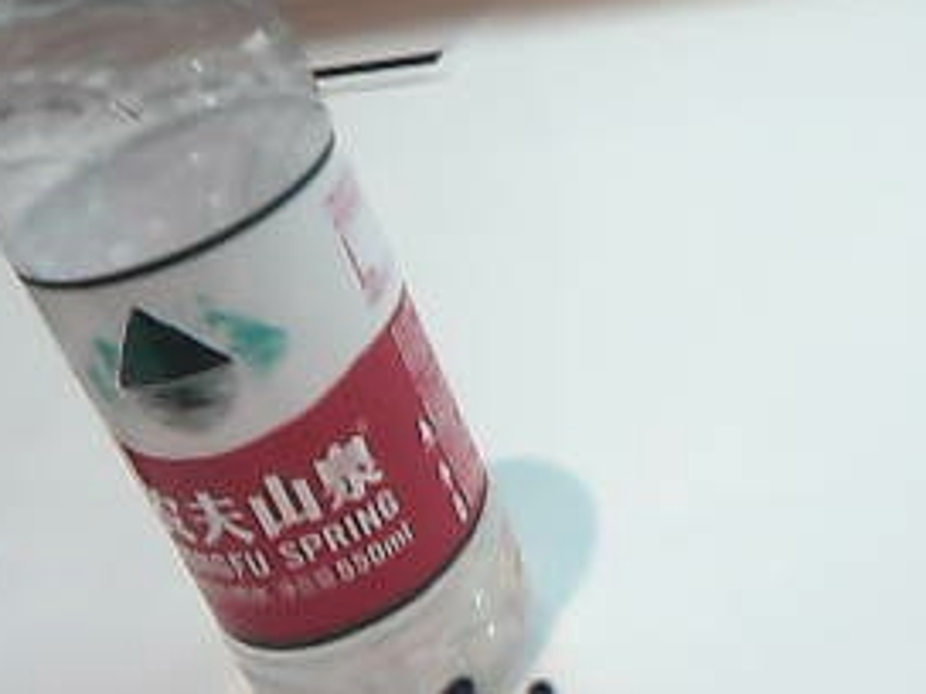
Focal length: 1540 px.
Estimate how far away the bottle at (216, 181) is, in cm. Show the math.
Actual size ≈ 6.0 cm
Edge pixels: (20, 279), (331, 124)
Apparent size = √((331 − 20)² + (279 − 124)²) = 347 px
Depth = focal length × actual size ÷ apparent size = 1540 × 6.0 ÷ 347 = 26.6 cm
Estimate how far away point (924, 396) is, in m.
0.379
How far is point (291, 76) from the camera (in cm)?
27.9
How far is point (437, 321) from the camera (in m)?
0.475
